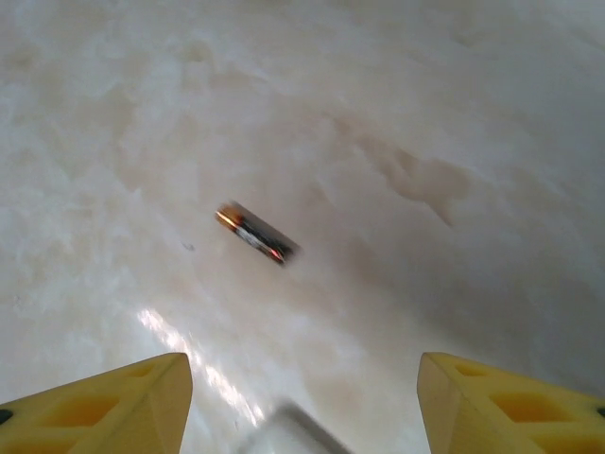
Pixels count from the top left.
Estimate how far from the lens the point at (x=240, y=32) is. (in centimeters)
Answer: I'd estimate 20.9 cm.
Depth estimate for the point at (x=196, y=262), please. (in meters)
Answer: 0.197 m.
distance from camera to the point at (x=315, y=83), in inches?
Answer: Its depth is about 7.8 in.
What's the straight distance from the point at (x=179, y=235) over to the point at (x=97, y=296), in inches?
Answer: That's roughly 2.2 in.
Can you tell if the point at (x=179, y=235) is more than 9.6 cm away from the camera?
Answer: Yes.
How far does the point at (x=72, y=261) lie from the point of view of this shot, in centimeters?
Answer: The point at (x=72, y=261) sits about 20.7 cm away.
